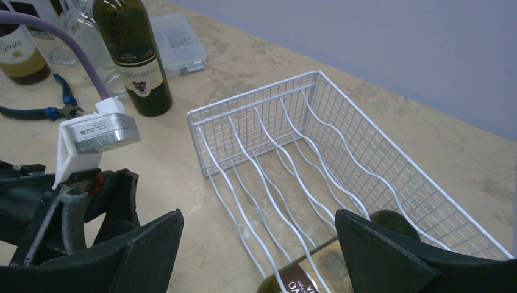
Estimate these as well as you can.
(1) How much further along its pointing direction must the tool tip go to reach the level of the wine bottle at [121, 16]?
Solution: 31.7 cm
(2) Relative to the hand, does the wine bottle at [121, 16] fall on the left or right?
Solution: left
